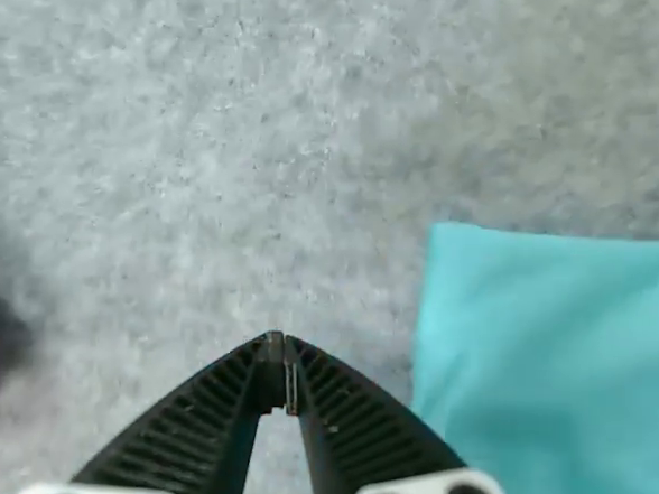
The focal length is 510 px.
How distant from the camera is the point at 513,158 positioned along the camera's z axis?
0.16 meters

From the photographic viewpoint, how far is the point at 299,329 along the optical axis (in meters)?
0.17

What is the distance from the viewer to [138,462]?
84mm

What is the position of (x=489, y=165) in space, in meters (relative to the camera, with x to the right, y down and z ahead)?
(0.049, -0.025, 0.159)

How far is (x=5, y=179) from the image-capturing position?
6.06 inches

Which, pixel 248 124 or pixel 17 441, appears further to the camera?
pixel 17 441

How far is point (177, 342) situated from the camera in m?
0.17

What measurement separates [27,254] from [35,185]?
0.02 meters

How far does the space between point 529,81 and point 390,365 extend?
10.1 centimetres

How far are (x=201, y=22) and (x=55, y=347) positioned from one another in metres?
0.12

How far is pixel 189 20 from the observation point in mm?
142

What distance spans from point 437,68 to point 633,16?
2.23 inches

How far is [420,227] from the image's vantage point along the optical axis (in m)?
0.17

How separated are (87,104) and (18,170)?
3.1 cm

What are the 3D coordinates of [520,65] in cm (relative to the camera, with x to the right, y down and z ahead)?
(5.5, -5.3, 15.0)

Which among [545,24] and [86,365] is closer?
[545,24]

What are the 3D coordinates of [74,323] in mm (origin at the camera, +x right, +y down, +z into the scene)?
(-86, 26, 169)

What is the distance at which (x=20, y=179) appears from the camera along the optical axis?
0.506ft

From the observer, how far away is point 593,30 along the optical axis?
0.15m

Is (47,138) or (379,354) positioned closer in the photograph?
(47,138)

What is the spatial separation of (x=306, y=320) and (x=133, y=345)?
0.06 metres
